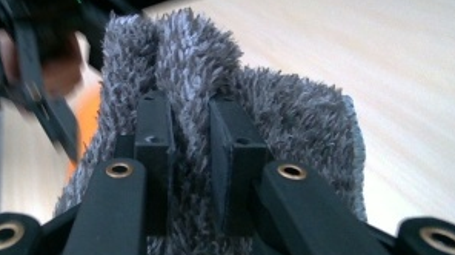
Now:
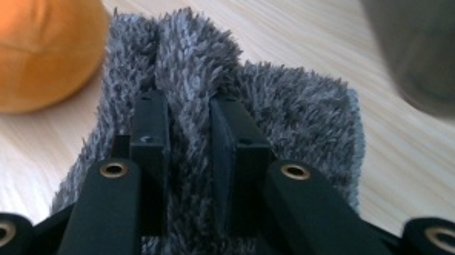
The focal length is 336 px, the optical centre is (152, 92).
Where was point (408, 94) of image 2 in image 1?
out of view
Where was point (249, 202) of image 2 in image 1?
on the gripper
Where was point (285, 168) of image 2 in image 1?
on the gripper
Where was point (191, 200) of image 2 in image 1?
moved
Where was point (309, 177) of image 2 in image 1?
on the gripper
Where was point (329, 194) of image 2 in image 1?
on the gripper
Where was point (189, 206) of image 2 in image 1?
moved
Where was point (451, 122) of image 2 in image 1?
out of view
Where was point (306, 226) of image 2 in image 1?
on the gripper
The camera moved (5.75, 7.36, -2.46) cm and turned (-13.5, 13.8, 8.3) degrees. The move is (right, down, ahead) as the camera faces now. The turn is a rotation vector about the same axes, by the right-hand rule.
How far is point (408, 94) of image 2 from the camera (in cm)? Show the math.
Same point in image 1: out of view, so can't triangulate
Depth by eye ≈ 20.8 cm
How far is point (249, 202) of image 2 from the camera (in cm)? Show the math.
Same point in image 1: it moves with the camera, so can't triangulate
Depth by eye ≈ 7.2 cm
